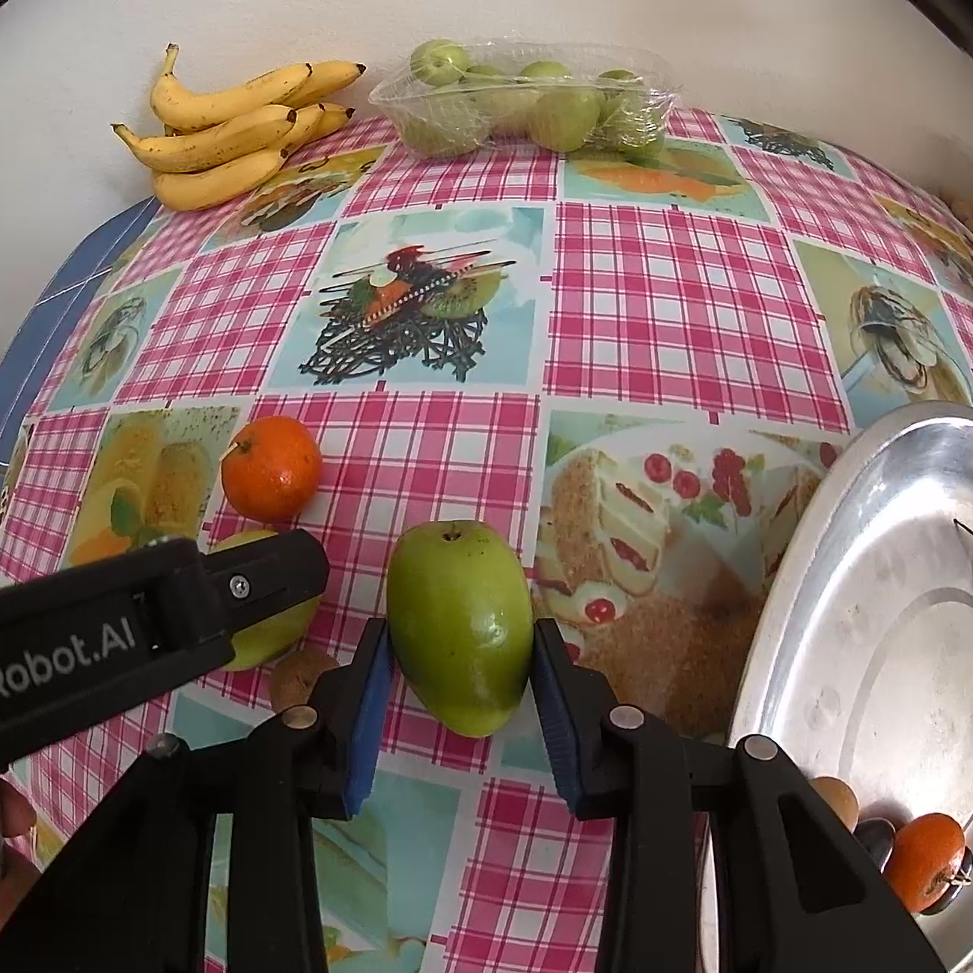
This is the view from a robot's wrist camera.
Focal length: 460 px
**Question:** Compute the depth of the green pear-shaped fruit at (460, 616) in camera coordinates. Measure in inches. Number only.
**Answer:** 4.0

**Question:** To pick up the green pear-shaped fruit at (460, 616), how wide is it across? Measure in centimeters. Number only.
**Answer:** 3.5

